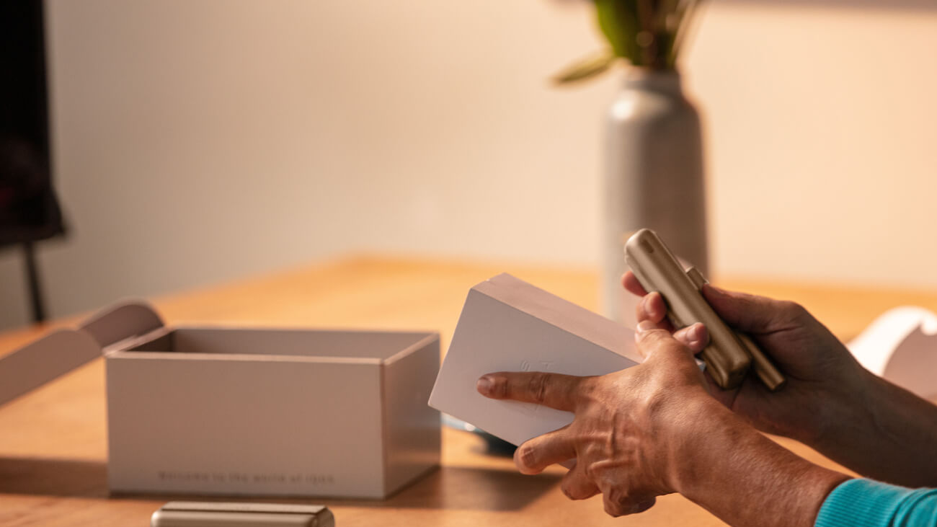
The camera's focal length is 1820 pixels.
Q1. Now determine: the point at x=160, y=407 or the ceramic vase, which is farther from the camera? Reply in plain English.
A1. Given the point at x=160, y=407 and the ceramic vase, the farther one from the lens is the ceramic vase.

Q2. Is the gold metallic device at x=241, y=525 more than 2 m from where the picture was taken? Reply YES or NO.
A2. NO

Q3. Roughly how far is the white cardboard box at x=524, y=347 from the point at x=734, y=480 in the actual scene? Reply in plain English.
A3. A straight line from the white cardboard box at x=524, y=347 to the point at x=734, y=480 would be 0.19 m long.

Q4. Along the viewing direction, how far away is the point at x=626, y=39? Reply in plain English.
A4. From the viewpoint of this photo, the point at x=626, y=39 is 1.84 m away.

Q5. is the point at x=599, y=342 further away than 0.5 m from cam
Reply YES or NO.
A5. YES

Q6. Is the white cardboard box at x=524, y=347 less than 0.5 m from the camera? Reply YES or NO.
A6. NO

